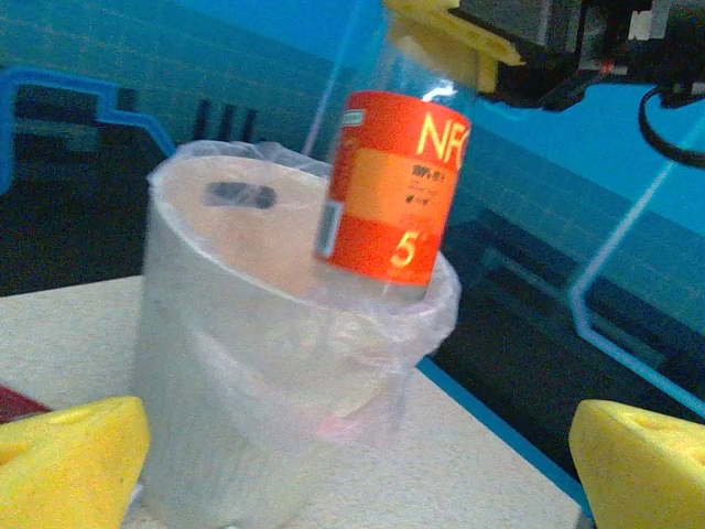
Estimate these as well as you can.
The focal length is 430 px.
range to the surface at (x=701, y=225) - 54.9 centimetres.
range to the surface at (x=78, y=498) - 7.2 centimetres.
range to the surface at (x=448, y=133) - 17.4 centimetres.
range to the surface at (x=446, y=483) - 56.9 centimetres.
